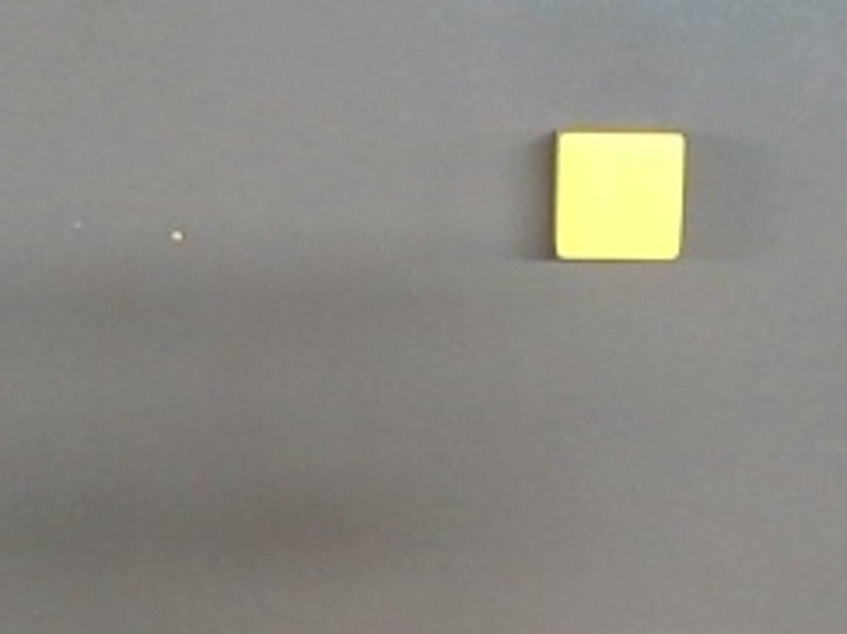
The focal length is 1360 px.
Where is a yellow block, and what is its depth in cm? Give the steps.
Pixel: (621, 183)
Edges: (558, 196), (684, 196)
Apparent size = 684 - 558 = 126 px
True size ≈ 5.1 cm
Distance from the camera = focal length · true size / apparent size = 1360 · 5.1 / 126 = 55.0 cm
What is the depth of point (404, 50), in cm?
57.2
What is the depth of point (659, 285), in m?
0.59
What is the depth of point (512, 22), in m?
0.57
